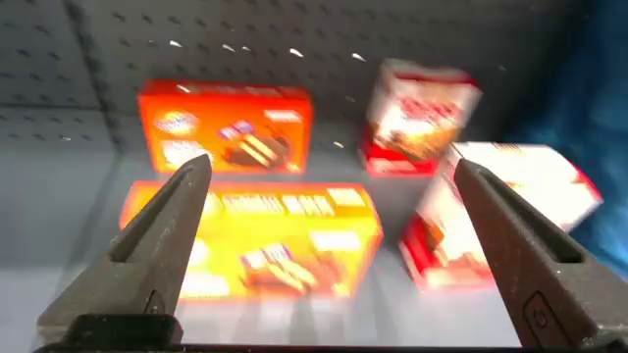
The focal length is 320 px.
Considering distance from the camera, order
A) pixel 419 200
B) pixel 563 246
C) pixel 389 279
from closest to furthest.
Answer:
pixel 563 246 → pixel 389 279 → pixel 419 200

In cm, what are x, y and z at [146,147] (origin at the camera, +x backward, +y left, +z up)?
(-42.3, 21.9, 3.9)

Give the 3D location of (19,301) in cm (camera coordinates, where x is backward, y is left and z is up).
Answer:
(-26.7, 24.6, -10.5)

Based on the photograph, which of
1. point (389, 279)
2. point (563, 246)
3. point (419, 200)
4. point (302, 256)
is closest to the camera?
point (563, 246)

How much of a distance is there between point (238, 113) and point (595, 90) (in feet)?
1.355

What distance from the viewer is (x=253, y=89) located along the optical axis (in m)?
0.397

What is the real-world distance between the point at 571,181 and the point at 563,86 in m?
0.232

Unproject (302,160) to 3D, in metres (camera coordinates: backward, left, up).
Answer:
(-0.444, 0.013, 0.023)

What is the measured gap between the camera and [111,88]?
1.211 feet

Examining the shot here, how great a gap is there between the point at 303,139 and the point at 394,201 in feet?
0.485

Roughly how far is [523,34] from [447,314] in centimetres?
35.4

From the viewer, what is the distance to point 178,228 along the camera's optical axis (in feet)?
0.297

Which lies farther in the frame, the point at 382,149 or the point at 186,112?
the point at 382,149

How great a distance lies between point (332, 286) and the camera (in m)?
0.299

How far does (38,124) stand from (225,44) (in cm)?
24.4

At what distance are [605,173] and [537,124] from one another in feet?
0.377

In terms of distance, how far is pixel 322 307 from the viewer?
30.1 cm

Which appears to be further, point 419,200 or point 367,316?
point 419,200

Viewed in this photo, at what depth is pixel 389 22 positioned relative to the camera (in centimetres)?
37.7

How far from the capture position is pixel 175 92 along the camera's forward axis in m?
0.359

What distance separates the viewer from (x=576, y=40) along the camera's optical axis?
39.7 cm

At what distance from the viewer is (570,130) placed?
0.393m

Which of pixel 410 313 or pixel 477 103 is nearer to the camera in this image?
pixel 410 313
